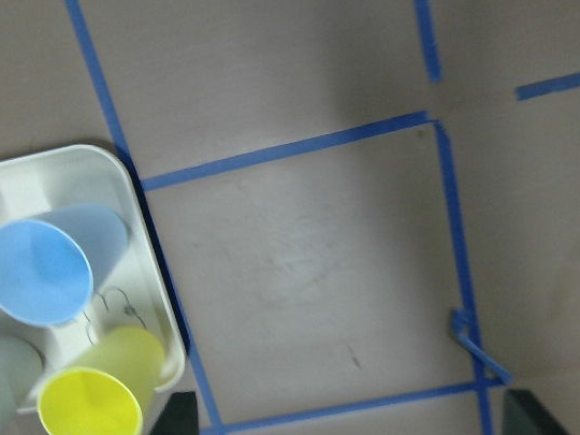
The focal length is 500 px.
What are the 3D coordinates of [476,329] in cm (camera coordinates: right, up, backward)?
(15.7, -9.4, -41.3)

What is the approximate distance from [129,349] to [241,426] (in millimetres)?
140

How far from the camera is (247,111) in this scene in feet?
1.239

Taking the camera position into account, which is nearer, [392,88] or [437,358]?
[392,88]

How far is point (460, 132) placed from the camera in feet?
1.202

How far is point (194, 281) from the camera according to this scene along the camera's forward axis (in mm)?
425

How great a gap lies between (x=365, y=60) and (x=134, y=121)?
182 millimetres

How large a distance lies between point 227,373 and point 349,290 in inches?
5.37

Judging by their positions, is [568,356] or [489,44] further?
[568,356]

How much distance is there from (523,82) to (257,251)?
241mm

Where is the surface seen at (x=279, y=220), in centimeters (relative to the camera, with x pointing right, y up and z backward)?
(-0.8, -0.3, -40.1)

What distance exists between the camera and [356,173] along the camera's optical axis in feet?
1.258

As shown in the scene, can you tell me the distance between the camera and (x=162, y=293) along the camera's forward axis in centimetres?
42.3

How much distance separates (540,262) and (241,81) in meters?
0.276

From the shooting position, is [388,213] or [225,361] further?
[225,361]

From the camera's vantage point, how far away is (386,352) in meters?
0.427

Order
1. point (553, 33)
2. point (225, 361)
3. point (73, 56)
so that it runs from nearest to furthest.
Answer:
point (553, 33)
point (73, 56)
point (225, 361)

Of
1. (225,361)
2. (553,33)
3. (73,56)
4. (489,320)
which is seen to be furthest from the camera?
(225,361)

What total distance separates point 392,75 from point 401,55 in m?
0.015

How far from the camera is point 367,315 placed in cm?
41.9

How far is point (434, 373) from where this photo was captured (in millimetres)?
429

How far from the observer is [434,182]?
379mm

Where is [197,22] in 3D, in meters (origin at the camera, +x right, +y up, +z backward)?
(-0.067, 0.141, -0.362)
